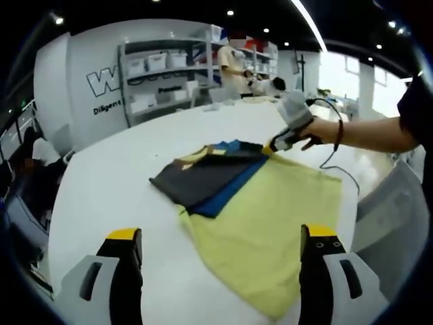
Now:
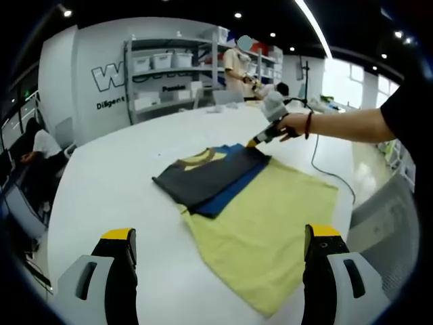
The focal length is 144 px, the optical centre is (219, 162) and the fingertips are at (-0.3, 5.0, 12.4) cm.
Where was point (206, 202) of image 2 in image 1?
[205, 201]
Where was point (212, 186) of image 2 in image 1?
[211, 184]
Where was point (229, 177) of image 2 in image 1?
[229, 174]
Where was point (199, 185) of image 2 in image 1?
[197, 184]
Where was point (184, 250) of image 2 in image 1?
[184, 252]
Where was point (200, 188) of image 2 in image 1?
[199, 187]
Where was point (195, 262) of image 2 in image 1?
[195, 264]
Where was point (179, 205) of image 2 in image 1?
[178, 206]
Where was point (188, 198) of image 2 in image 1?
[186, 198]
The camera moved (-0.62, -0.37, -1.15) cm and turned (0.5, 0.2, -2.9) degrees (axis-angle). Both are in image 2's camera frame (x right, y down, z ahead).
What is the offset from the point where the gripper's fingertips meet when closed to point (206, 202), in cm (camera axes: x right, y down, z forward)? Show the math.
In image 1: (205, 201)
Lens distortion: small
With the camera's turn undone = (205, 201) rotated by (-0.5, -0.2, 2.9) degrees = (202, 202)
Parallax in x = 202 - 206 = -4 px, too small to triangulate
Depth ≈ 29.1 cm
Right of the camera ≈ -2.8 cm
Down from the camera ≈ 8.3 cm
Offset = (right, down, depth) - fingertips = (-2.8, 8.3, 29.1) - (-0.3, 5.0, 12.4) = (-2.5, 3.3, 16.7) cm
Between the fingers? no
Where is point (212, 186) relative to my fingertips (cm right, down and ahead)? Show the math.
In image 1: (211, 184)
Lens distortion: small
With the camera's turn undone = (211, 184) rotated by (-0.5, -0.2, 2.9) degrees = (209, 185)
Parallax in x = 209 - 212 = -3 px, too small to triangulate
Depth ≈ 33.3 cm
Right of the camera ≈ -1.6 cm
Down from the camera ≈ 5.7 cm
Offset = (right, down, depth) - fingertips = (-1.6, 5.7, 33.3) - (-0.3, 5.0, 12.4) = (-1.3, 0.7, 20.9) cm
Between the fingers? no
